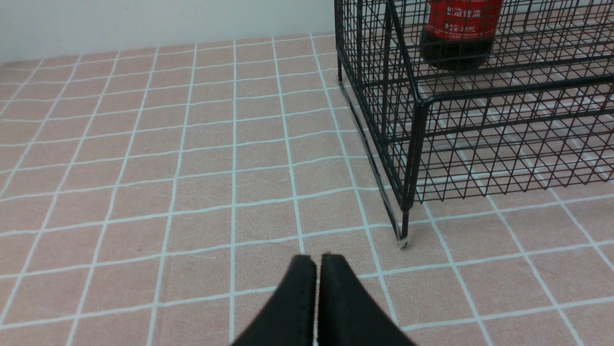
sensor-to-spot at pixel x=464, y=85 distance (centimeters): 47
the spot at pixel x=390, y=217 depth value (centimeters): 33
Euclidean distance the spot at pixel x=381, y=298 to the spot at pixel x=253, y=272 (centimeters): 9
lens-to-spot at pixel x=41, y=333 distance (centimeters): 27
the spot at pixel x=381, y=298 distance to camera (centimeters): 28
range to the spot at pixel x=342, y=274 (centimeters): 10
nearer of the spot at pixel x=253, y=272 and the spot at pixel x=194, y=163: spot at pixel x=253, y=272
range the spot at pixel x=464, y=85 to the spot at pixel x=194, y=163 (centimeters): 30
